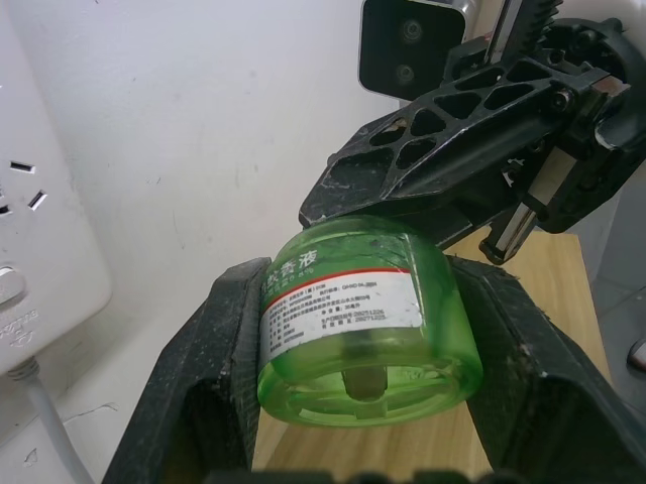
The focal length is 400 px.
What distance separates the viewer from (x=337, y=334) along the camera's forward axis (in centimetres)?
6.3

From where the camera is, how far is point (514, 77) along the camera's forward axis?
0.104 metres

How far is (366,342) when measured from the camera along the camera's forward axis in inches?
2.44

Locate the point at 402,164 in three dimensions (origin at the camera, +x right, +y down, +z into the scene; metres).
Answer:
(0.018, -0.017, 0.090)

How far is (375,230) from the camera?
77 millimetres

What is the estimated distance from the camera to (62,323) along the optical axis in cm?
17.9

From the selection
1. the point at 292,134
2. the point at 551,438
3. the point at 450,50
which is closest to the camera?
the point at 551,438

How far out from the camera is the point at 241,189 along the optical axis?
13.54 inches

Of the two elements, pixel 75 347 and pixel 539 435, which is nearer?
pixel 539 435

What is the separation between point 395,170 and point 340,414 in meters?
0.052

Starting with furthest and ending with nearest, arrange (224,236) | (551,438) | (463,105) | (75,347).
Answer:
(224,236) → (75,347) → (463,105) → (551,438)

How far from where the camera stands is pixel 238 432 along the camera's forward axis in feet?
0.206

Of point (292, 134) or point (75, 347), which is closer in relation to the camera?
point (75, 347)

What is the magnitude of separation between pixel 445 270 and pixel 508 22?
0.247 feet

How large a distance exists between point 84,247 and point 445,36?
176mm

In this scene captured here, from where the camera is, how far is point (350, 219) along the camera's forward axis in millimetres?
81

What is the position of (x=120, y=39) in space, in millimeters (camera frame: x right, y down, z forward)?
(-114, -113, 224)

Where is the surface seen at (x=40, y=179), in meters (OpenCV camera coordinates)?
(-0.116, -0.025, 0.163)

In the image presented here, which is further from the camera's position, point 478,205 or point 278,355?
point 478,205

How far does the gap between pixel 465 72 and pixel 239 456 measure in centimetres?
11.7

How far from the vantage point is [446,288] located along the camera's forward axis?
7.3 centimetres

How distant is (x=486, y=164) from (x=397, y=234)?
1.19 inches

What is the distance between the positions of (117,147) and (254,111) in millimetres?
147
